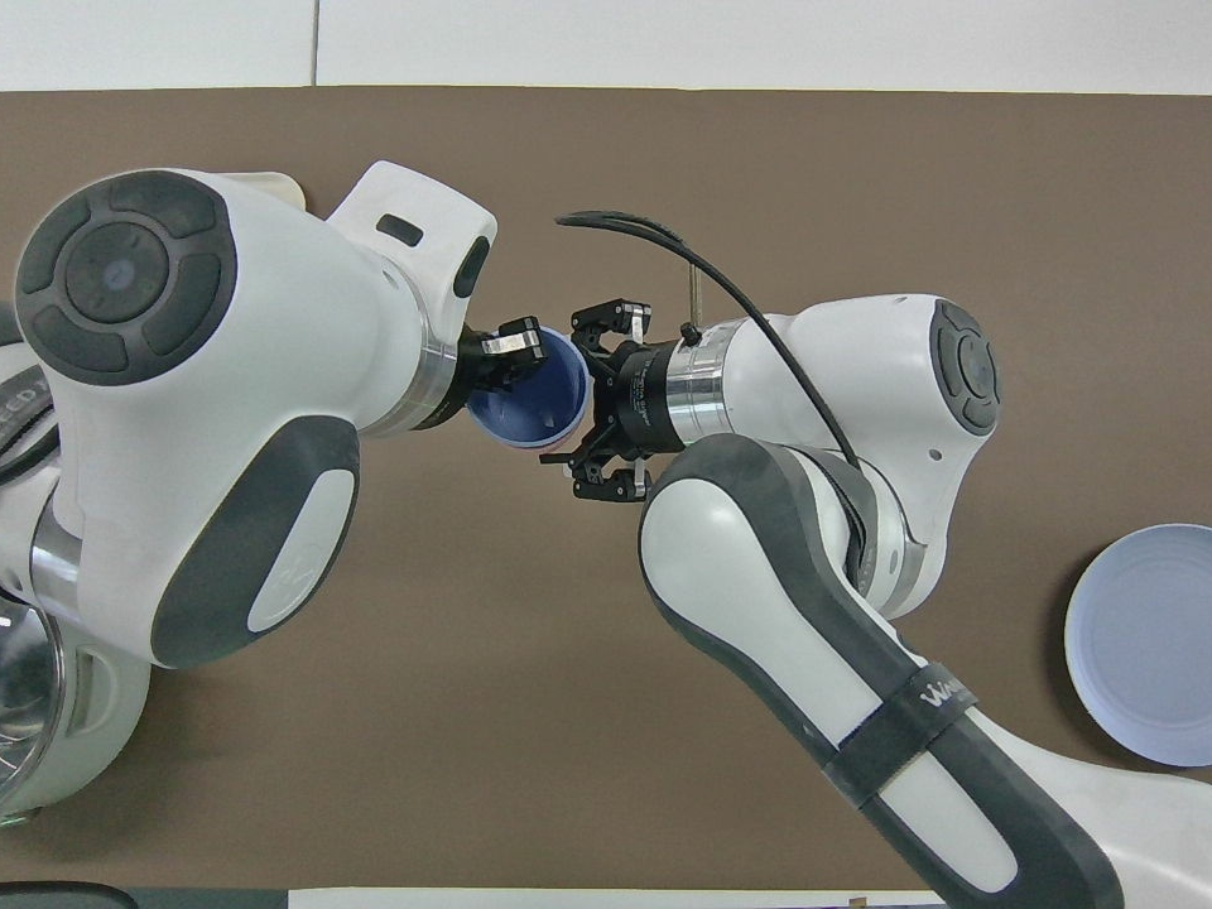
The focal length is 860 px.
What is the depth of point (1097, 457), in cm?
85.3
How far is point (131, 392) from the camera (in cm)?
25.8
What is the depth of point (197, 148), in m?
0.888
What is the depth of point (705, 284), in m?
0.882
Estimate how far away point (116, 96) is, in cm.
91.5
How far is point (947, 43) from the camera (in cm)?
90.9
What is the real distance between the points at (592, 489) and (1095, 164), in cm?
64.7
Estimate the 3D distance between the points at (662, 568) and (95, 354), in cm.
23.0
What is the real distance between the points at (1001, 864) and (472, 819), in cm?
62.3
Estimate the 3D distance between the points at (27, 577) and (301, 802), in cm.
60.4
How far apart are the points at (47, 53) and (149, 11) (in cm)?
11.6
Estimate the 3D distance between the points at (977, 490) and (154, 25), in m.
0.981
